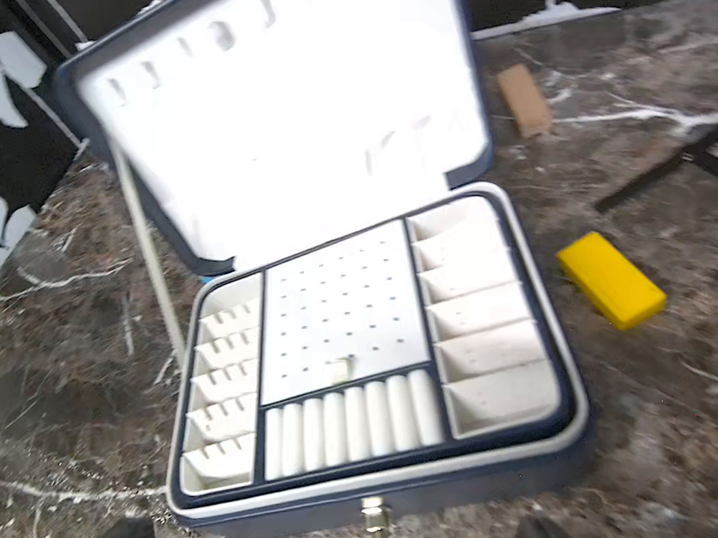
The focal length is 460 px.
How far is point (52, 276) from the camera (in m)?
0.60
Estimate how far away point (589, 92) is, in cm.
38.7
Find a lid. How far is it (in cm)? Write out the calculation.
Position in the image: (286, 96)
Endpoints: (142, 191), (463, 5)
Size in the image = √((463 - 142)² + (191 - 5)²) = 371 px
True size ≈ 23.0 cm
Depth = focal length · true size / size in the image = 460 · 23.0 / 371 = 28.5 cm
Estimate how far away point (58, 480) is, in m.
0.41
